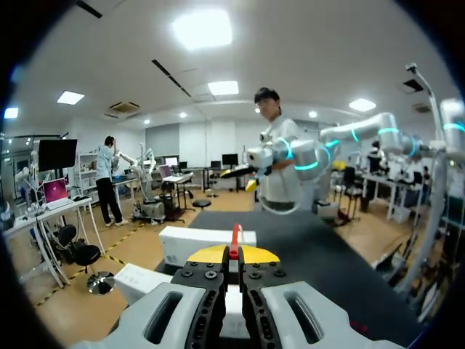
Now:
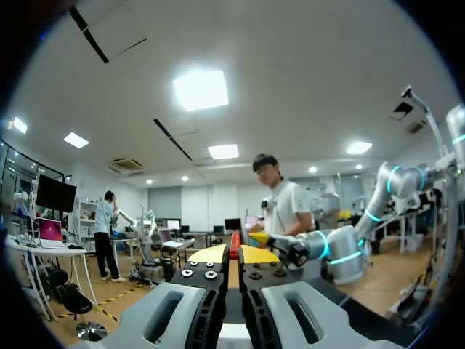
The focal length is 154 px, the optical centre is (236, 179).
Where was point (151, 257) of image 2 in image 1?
[152, 195]
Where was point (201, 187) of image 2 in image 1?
[199, 123]
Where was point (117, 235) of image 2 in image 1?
[118, 178]
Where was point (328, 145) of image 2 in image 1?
[330, 93]
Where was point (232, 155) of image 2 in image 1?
[232, 92]
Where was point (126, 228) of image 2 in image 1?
[126, 171]
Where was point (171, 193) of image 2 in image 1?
[169, 131]
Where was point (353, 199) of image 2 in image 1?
[350, 152]
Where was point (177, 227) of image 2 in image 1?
[175, 163]
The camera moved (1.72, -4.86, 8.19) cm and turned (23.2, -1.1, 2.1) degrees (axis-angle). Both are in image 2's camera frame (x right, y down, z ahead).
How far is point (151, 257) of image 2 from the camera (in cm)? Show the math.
Match in image 1: (152, 195)
Lens distortion: too large to triangulate
Estimated depth: about 232.5 cm
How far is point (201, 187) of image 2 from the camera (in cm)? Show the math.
Match in image 1: (199, 123)
Lens distortion: small
With the camera's turn undone = (199, 123) rotated by (-23.2, 1.1, -2.1) degrees = (203, 189)
Disparity in x = 203 - 201 = 2 px, too small to triangulate
Estimated depth: about 534.2 cm
